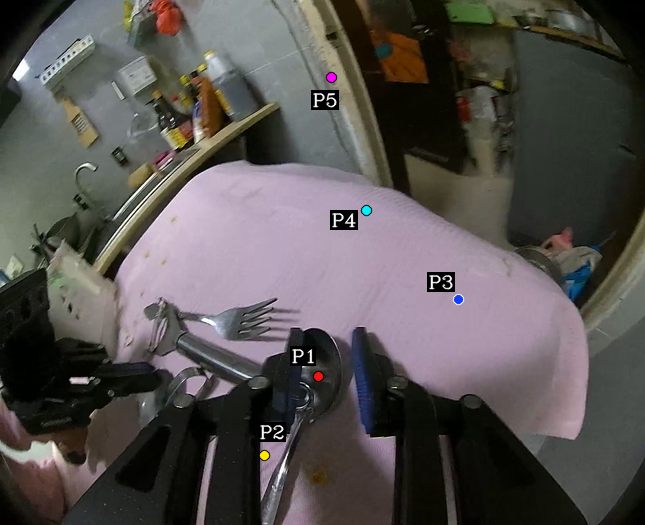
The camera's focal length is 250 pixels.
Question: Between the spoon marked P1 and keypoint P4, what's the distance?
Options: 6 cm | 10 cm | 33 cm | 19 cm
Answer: 10 cm

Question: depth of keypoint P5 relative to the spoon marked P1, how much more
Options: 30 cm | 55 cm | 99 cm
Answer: 30 cm

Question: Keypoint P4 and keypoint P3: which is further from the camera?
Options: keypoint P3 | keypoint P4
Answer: keypoint P4

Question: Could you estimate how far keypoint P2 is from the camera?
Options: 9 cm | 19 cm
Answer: 9 cm

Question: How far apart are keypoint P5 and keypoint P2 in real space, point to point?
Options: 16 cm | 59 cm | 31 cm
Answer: 59 cm

